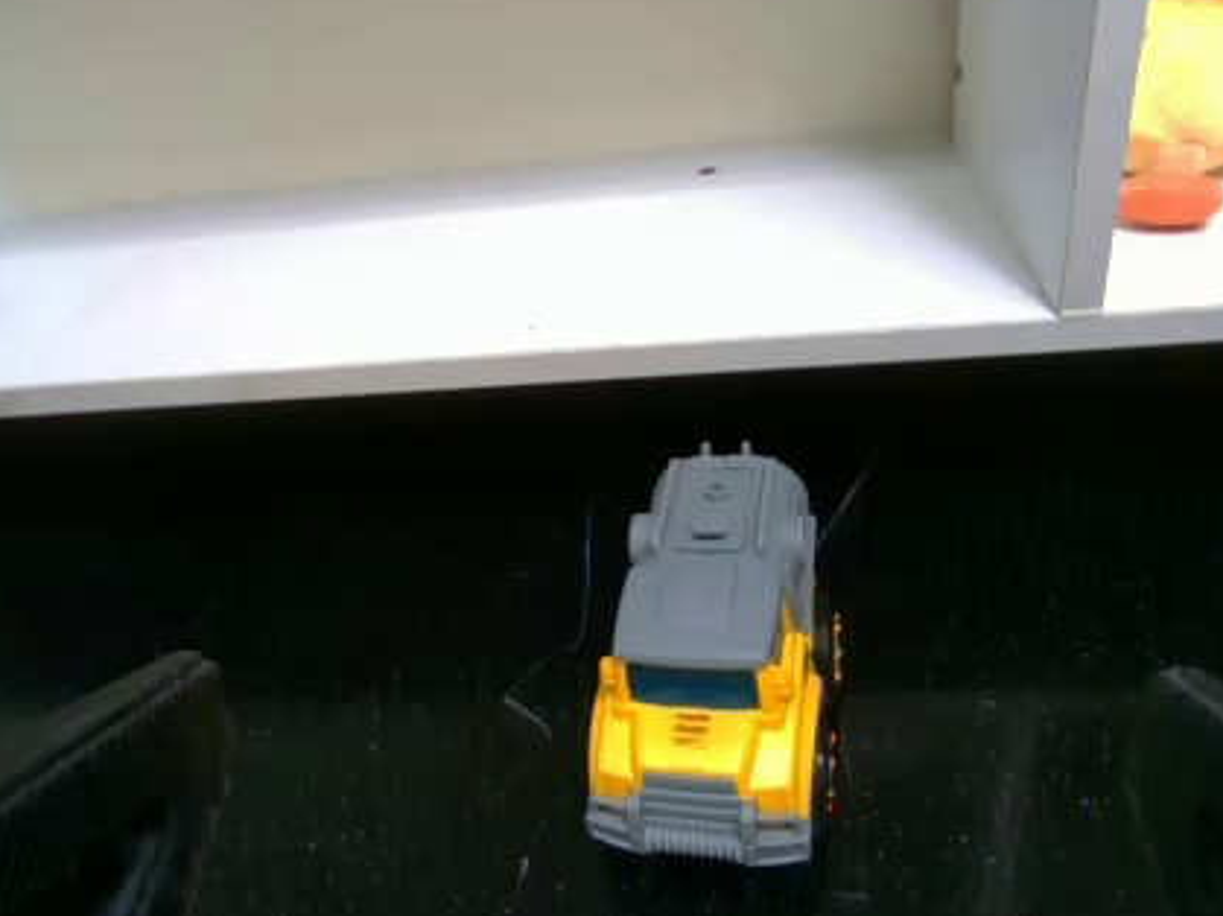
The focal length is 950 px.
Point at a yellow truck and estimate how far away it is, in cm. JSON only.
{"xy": [713, 745], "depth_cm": 22.6}
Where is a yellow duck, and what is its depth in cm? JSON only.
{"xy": [1212, 56], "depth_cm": 32.5}
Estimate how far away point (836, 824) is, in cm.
26.0
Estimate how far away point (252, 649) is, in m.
0.348
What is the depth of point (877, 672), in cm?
30.4
